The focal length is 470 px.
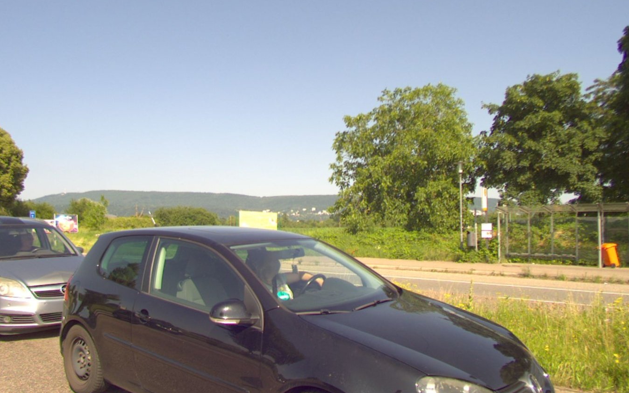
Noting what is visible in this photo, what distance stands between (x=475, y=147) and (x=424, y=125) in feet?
11.7

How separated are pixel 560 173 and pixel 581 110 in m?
4.26

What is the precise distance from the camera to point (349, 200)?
101 ft

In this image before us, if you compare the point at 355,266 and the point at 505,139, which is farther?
the point at 505,139

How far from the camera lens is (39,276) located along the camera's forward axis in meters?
5.72

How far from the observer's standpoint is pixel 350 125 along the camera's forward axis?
110 ft

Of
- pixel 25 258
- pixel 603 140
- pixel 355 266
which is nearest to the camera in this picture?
pixel 355 266

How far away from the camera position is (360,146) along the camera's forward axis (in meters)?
31.1

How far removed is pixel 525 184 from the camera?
91.6 feet

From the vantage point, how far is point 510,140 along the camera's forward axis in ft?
89.9

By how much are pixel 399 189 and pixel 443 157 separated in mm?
3045

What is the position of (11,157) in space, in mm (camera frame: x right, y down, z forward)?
(-41922, -5337, 60615)

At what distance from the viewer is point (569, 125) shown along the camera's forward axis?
28666mm

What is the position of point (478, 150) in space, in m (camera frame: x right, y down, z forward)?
(9.40, -2.55, 28.40)

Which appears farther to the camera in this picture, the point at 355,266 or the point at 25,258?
the point at 25,258

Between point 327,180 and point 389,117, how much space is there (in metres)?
6.08

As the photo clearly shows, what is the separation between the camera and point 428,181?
28967 mm

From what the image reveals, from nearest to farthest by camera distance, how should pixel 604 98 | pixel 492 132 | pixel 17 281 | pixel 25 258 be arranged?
pixel 17 281 < pixel 25 258 < pixel 492 132 < pixel 604 98

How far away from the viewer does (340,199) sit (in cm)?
3112

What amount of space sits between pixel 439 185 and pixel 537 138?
624 cm

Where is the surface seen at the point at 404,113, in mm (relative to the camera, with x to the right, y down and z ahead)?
(5372, -4824, 29127)

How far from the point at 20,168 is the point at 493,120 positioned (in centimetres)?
6133
